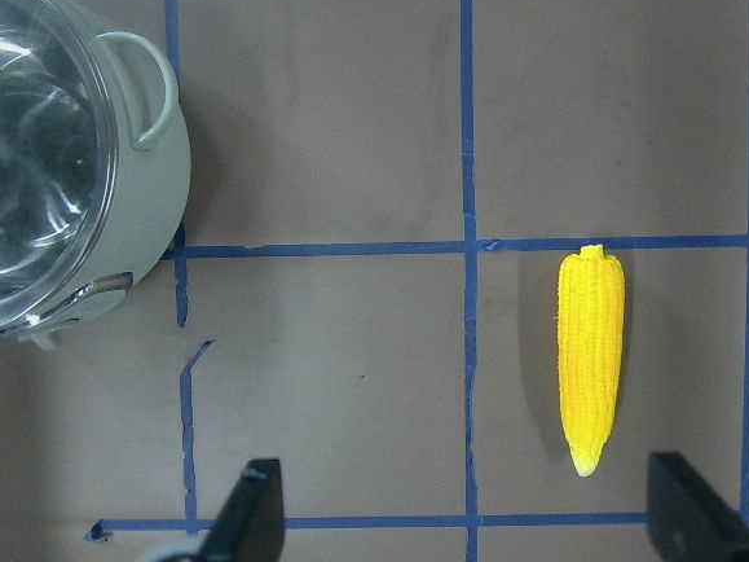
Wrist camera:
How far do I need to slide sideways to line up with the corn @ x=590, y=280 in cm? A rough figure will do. 12 right
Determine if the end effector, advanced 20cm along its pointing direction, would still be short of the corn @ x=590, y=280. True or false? true
